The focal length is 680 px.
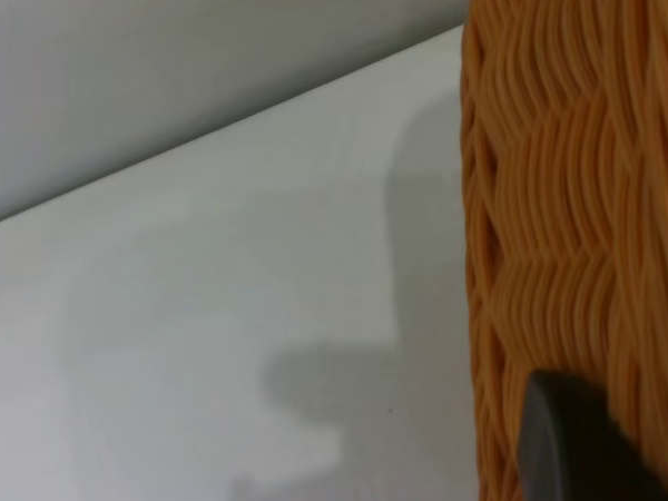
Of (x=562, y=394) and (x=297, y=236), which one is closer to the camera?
(x=562, y=394)

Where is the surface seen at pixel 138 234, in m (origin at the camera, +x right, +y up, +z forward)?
(-0.098, 0.008, 0.342)

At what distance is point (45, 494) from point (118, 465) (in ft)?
0.115

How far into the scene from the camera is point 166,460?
0.996ft

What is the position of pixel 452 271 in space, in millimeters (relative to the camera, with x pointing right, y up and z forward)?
(55, -10, 318)

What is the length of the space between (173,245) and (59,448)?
10.6 cm

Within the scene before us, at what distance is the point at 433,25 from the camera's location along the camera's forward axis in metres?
0.384

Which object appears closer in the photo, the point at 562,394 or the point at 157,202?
the point at 562,394

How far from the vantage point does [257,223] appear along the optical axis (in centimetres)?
33.4

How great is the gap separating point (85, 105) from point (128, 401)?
0.155 meters

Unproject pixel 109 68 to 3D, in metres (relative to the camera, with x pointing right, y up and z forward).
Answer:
(-0.110, 0.090, 0.341)

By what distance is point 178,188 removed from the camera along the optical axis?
0.344 m

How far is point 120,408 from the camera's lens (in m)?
0.313

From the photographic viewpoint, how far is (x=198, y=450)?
0.303 meters

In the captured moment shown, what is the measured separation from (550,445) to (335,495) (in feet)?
0.684

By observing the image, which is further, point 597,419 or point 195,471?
point 195,471

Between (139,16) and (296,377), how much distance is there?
18.1 centimetres

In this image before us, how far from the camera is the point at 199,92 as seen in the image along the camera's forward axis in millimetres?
375

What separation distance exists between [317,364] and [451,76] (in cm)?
16.1

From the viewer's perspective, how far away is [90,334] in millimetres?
327

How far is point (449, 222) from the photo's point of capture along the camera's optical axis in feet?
1.069
